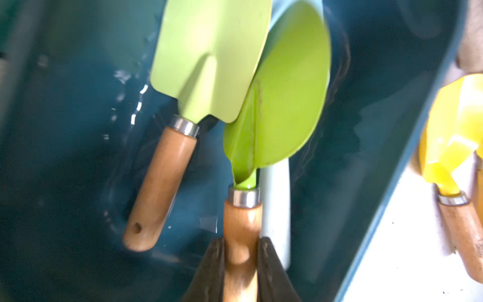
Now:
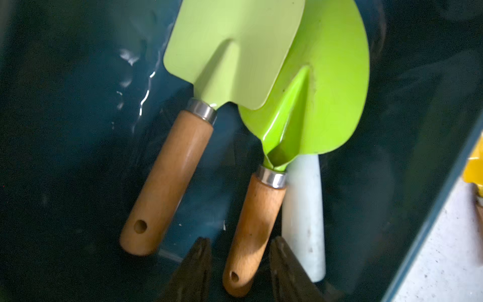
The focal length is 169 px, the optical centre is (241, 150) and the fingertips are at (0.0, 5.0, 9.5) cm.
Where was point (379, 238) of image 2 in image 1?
[339, 235]
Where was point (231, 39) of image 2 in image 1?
[208, 53]
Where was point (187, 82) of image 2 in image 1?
[172, 97]
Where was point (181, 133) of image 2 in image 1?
[164, 148]
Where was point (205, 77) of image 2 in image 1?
[186, 93]
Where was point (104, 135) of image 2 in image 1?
[98, 146]
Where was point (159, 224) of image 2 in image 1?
[152, 227]
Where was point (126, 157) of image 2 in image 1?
[118, 165]
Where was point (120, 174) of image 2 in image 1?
[112, 181]
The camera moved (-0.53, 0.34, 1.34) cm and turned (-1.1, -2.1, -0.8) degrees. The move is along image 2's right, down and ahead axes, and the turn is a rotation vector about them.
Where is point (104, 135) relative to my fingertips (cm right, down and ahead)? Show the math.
In image 1: (98, 146)
Lens distortion: small
Corrected for the turn = (98, 146) rotated by (1.1, 2.1, 0.8) degrees = (108, 141)
Disparity in y = 141 − 135 = 6 px, too small to triangulate
Estimated depth ≈ 9.3 cm
Right of the camera = (x − centre x) × depth / focal length = (104 − 241) × 9.3 / 169 = -7.5 cm
Down from the camera = (y − centre y) × depth / focal length = (135 − 150) × 9.3 / 169 = -0.8 cm
Offset = (right, down, depth) − fingertips = (-7.5, -0.8, 9.3) − (0.0, 5.0, 9.5) = (-7.5, -5.8, -0.2) cm
Is that point where the fingertips would close? no
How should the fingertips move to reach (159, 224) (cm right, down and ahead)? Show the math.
In image 1: (152, 227)
Lens distortion: small
Corrected for the turn = (152, 227) rotated by (1.1, 2.1, 0.8) degrees = (159, 221)
Disparity in y = 221 − 224 = -3 px, too small to triangulate
Estimated depth ≈ 8.8 cm
Right of the camera ≈ -4.2 cm
Down from the camera ≈ 3.6 cm
Offset = (right, down, depth) − fingertips = (-4.2, 3.6, 8.8) − (0.0, 5.0, 9.5) = (-4.2, -1.4, -0.7) cm
Is that point where the fingertips would close? maybe
